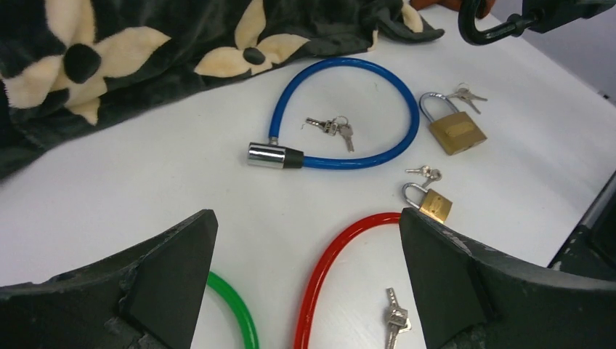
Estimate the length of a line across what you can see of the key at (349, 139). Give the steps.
Physical size ≈ 3.6 cm
Endpoints: (342, 124), (354, 149)
Size in the image = sqrt((354 - 342)^2 + (149 - 124)^2) = 28 px
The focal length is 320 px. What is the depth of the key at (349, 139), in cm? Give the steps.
Distance = focal length * physical size / size in the image = 320 * 3.6 / 28 = 41.1 cm
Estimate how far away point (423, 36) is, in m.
0.508
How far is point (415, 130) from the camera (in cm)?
41.0
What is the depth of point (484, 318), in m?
0.077
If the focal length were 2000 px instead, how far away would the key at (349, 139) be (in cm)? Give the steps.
Distance = focal length * physical size / size in the image = 2000 * 3.6 / 28 = 257.1 cm
